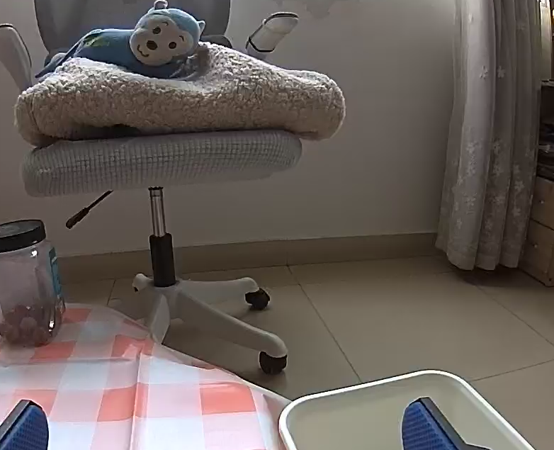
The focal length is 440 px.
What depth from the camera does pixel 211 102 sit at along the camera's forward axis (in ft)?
2.127

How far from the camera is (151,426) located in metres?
0.378

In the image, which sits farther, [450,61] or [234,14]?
[450,61]

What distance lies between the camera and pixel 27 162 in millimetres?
585

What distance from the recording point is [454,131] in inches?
53.97

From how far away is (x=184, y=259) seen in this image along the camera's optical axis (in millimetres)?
1450

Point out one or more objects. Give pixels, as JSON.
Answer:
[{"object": "bin", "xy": [298, 445]}]

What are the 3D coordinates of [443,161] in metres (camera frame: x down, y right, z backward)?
(-0.254, 0.634, -1.569)

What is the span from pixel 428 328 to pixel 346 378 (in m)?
0.338

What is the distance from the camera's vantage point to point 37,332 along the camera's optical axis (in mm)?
513

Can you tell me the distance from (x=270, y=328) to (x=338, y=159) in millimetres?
669

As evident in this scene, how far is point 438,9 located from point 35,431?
172.9cm

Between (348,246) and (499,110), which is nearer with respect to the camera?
(499,110)

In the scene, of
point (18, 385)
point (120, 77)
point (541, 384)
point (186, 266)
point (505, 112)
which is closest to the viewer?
point (18, 385)

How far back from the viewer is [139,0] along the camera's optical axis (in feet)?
3.389

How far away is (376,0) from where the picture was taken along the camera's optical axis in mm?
1371

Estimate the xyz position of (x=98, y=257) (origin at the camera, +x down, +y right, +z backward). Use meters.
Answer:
(0.100, -0.595, -1.378)

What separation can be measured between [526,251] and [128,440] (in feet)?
5.051
